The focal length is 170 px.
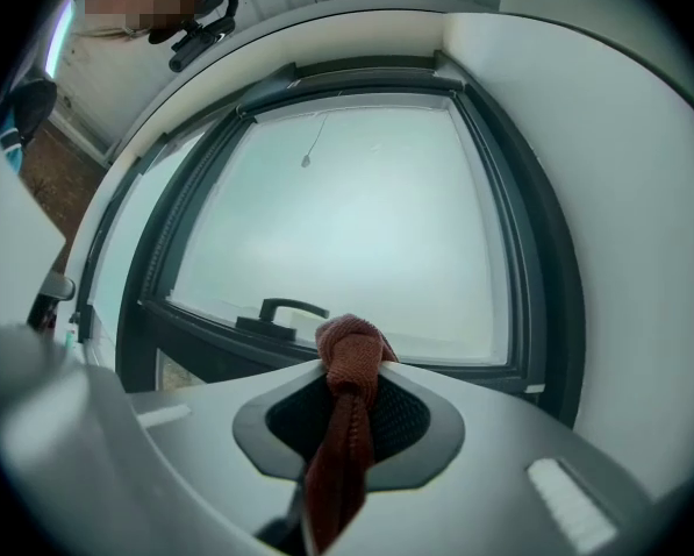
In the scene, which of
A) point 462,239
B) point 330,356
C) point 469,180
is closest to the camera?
point 330,356

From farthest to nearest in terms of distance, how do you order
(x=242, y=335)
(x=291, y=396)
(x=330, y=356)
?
(x=242, y=335)
(x=330, y=356)
(x=291, y=396)

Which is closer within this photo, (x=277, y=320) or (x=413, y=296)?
(x=413, y=296)

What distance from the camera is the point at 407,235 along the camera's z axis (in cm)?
31.1

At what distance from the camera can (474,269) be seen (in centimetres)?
27.2

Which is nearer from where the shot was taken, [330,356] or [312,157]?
[330,356]

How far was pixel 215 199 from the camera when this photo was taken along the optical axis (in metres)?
0.46

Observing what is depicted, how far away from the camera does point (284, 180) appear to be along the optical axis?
0.41 m

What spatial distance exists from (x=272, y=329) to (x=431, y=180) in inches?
17.06

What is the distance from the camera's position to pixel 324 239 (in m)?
0.34

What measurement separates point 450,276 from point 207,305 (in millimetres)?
520

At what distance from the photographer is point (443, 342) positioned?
0.823 feet

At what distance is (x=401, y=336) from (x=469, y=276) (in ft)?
0.53

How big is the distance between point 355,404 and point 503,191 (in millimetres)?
368

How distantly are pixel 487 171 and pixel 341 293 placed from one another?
0.38 m

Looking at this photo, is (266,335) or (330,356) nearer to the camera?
(330,356)

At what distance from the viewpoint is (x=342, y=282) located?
1.010ft

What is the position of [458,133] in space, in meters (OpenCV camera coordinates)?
(0.310, -0.409, 0.354)

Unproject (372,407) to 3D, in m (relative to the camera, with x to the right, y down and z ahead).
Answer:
(0.013, 0.068, 0.079)

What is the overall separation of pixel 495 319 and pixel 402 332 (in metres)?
0.16

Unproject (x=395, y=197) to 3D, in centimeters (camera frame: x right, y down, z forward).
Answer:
(10.1, -16.9, 33.8)

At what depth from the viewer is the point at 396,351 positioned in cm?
26.0

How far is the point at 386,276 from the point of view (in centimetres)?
29.7
